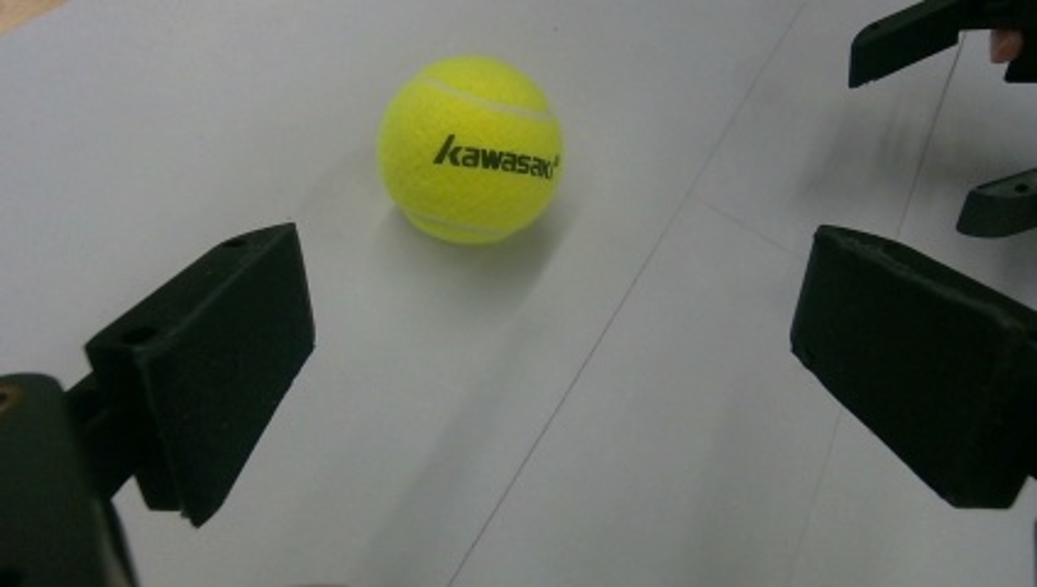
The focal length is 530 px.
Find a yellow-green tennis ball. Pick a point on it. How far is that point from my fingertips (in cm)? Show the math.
Where the fingertips would meet: pixel (542, 270), depth ~ 10.8 cm
Yellow-green tennis ball: pixel (470, 138), depth ~ 16.6 cm
Ahead = object depth - fingertip depth = 16.6 - 10.8 = 5.8 cm
Right of the fingertips ~ -2.0 cm
Down from the fingertips ~ -4.4 cm
Total distance = sqrt(ahead**2 + right**2 + down**2) = sqrt(5.8**2 + (-2.0)**2 + (-4.4)**2) = 7.5 cm
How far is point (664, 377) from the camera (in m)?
0.20
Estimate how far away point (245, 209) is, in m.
0.21
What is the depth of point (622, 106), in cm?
26.9
